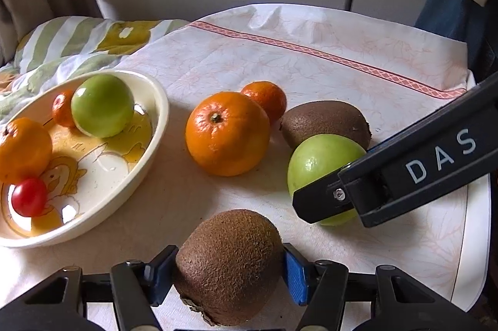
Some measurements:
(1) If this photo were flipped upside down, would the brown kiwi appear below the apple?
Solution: no
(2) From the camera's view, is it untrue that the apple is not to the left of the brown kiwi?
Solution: no
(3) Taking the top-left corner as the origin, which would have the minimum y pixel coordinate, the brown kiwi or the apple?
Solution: the apple
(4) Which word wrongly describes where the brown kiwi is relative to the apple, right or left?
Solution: right
